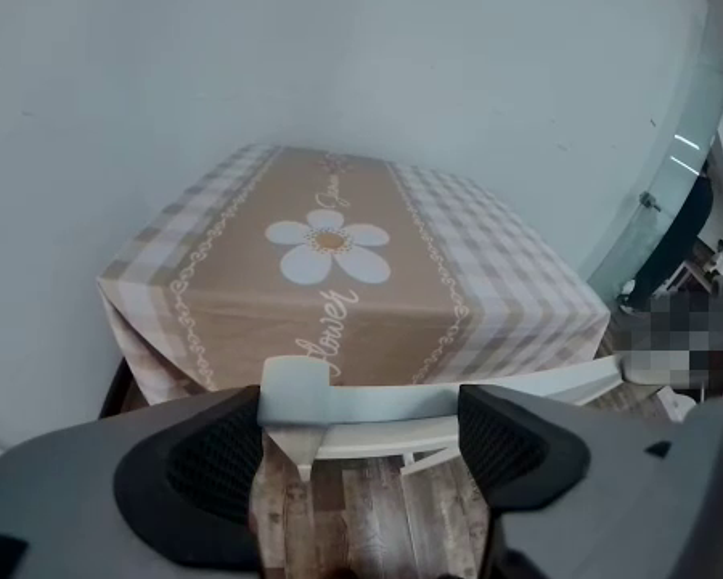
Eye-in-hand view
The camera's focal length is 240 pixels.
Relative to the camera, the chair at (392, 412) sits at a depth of 103 millimeters.
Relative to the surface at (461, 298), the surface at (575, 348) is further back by 137 millimeters.
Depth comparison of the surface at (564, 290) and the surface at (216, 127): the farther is the surface at (216, 127).
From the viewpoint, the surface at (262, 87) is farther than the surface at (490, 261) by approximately 188 millimeters.
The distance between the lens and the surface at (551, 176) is 835 millimeters.
